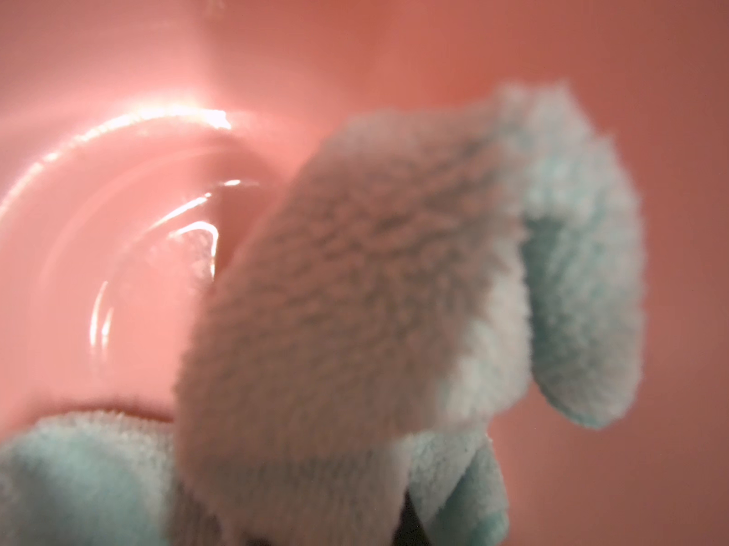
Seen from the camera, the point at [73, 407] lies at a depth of 0.09 m.
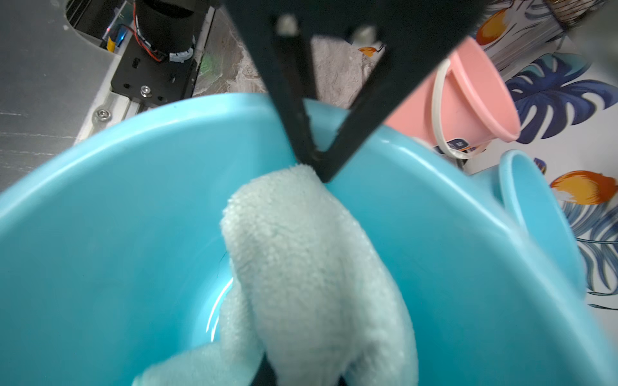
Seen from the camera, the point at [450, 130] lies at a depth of 0.40 m.
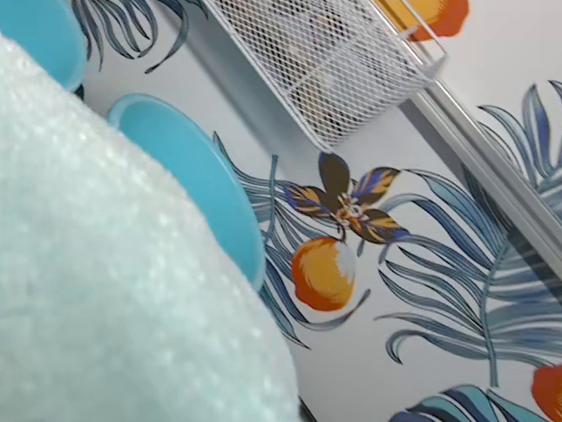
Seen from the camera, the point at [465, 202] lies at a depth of 0.69 m.
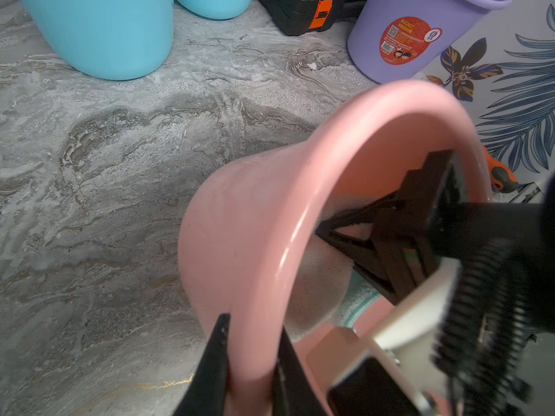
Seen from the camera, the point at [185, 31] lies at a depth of 0.34 m.
